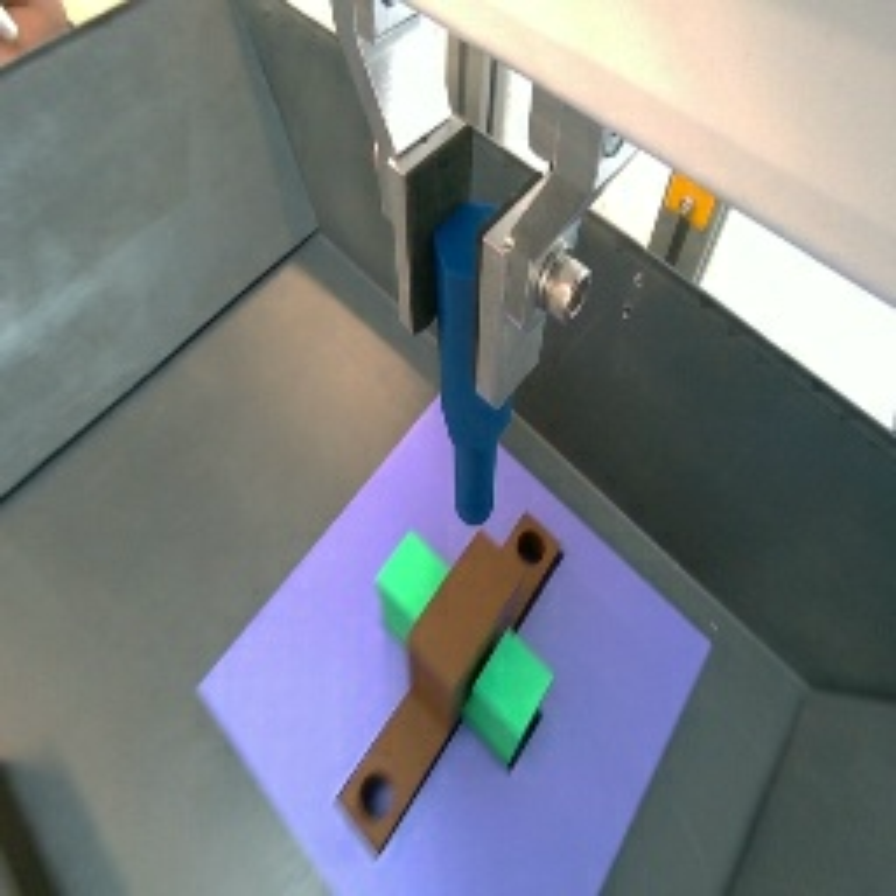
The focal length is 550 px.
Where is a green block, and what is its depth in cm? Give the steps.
Location: (509, 691)
Opposite edges: (485, 741), (530, 650)
Size in pixels = sqrt((530 - 485)^2 + (741 - 650)^2) = 102 px
True size ≈ 5.3 cm
Distance from the camera = focal length * true size / size in pixels = 550 * 5.3 / 102 = 28.6 cm
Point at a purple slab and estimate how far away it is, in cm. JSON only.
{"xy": [313, 680], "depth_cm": 33.5}
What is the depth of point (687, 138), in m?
0.07
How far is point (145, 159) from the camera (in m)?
0.49
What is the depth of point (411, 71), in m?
0.12
